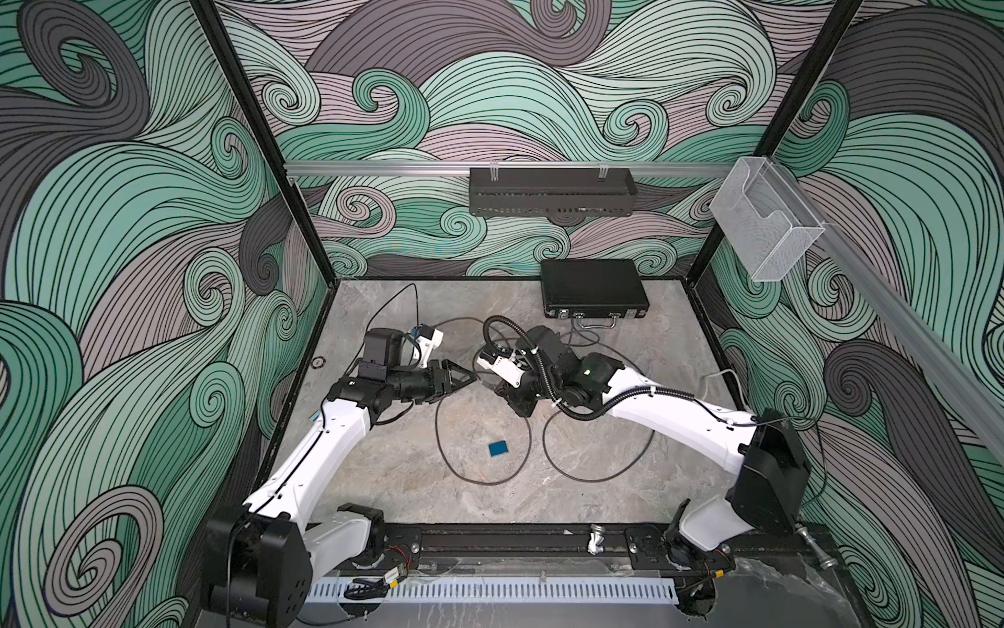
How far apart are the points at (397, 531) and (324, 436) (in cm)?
38.2
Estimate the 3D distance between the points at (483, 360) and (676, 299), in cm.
77.6
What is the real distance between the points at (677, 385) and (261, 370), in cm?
105.1
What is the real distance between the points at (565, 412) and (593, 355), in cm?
9.9
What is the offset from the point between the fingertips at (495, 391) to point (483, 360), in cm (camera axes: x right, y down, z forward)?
-2.1, -7.6, -8.7
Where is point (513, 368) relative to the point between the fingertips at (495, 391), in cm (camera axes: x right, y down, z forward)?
3.3, -6.4, -9.7
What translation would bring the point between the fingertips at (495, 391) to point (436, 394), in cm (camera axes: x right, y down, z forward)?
-10.5, -1.9, -11.1
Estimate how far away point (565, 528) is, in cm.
77.8
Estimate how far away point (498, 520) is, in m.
0.787
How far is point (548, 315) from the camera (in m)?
1.112
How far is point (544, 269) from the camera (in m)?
1.198
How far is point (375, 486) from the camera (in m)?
0.830
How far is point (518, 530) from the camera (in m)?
0.781
